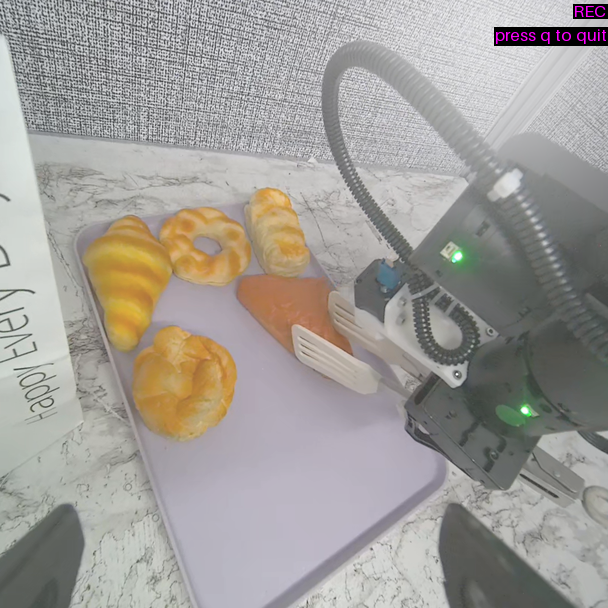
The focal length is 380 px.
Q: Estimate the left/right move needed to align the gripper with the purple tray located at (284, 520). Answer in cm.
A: right by 2.5
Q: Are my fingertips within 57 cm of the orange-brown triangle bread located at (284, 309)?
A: Yes.
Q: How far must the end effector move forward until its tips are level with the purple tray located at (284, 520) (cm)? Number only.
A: 14.4
